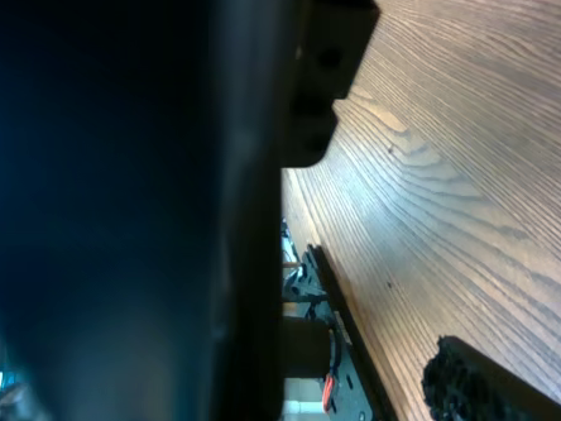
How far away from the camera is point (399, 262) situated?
40.4 centimetres

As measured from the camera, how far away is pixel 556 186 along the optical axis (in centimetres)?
26.6

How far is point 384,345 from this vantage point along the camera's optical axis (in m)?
0.403

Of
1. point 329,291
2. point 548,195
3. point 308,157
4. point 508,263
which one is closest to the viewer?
point 308,157

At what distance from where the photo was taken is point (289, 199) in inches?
27.96

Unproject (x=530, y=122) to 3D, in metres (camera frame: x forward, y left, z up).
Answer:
(0.293, -0.181, 0.064)

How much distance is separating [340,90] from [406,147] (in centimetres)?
33.9

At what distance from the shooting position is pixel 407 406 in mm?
359

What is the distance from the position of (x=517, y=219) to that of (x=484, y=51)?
15.3 cm

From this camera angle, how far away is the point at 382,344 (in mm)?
408

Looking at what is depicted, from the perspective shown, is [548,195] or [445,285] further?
[445,285]

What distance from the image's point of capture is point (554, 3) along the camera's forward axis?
290 mm

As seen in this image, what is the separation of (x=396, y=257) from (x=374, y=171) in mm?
113

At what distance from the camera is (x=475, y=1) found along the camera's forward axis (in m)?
0.364

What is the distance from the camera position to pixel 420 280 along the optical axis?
37.3 centimetres

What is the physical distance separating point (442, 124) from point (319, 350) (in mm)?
255

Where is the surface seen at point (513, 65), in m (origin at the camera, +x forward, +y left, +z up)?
(0.314, -0.182, 0.114)

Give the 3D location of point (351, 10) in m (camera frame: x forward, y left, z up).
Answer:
(0.093, -0.016, 0.046)

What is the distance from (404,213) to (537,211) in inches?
5.60

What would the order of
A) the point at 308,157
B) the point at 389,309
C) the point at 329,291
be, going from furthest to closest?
1. the point at 329,291
2. the point at 389,309
3. the point at 308,157

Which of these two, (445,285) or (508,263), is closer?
(508,263)

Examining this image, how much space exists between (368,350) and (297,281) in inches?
6.25

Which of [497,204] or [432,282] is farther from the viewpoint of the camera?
[432,282]
